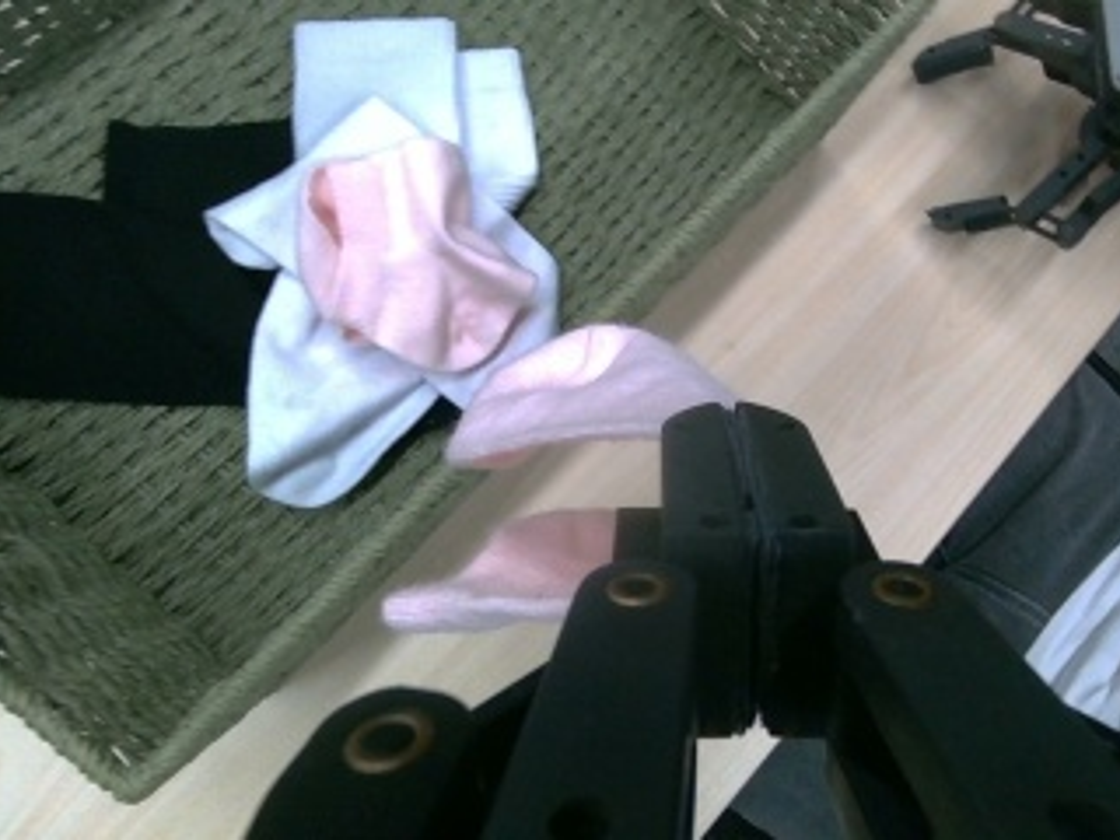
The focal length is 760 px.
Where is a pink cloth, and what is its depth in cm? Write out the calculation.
Location: (414, 281)
Edges: (347, 162), (469, 366)
Size in pixels = sqrt((469 - 347)^2 + (366 - 162)^2) = 238 px
True size: about 9.1 cm
Depth = focal length * true size / size in pixels = 760 * 9.1 / 238 = 29.1 cm
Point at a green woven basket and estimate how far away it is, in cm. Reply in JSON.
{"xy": [152, 589], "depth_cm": 30.6}
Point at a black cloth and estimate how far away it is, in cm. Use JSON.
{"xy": [85, 302], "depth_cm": 30.1}
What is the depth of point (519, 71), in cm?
35.4
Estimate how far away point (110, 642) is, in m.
0.249
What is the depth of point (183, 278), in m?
0.303
